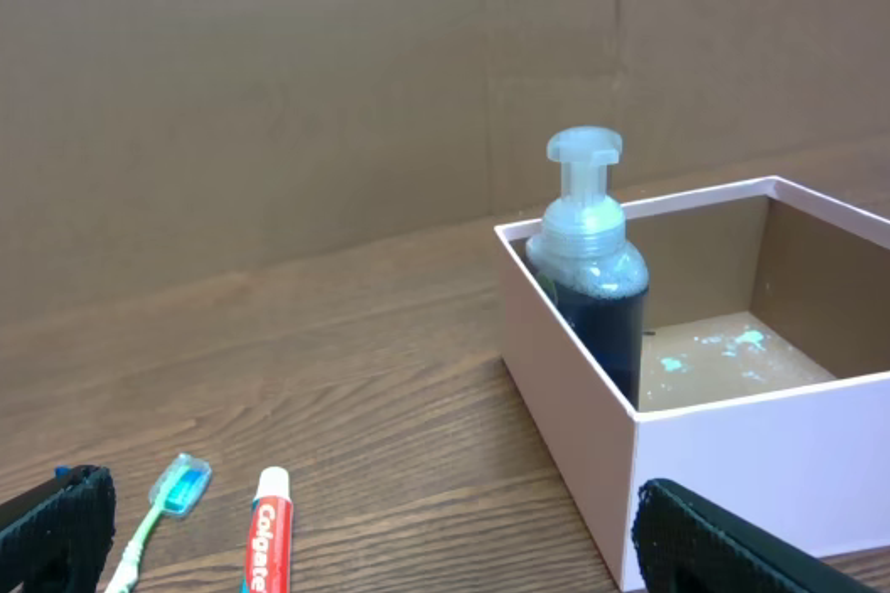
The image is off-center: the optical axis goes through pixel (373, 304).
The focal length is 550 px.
<question>To reach the red-and-green toothpaste tube, what x, y, z offset in centimetres should be added to the fingertip position? Axes are the camera's: x right, y up, z backward.</question>
<answer>(-5.0, -9.4, -16.3)</answer>
<question>How is the blue bottle positioned relative to the camera? Give its x, y, z in centimetres, where the axes are x right, y up, z backward.</question>
<answer>(10.6, 2.2, -27.6)</answer>
